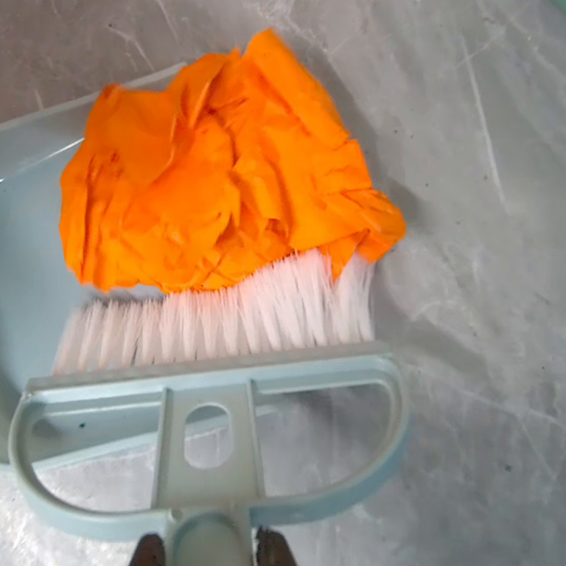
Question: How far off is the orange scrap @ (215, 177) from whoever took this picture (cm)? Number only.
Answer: 17

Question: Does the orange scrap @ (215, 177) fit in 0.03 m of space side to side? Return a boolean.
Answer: false

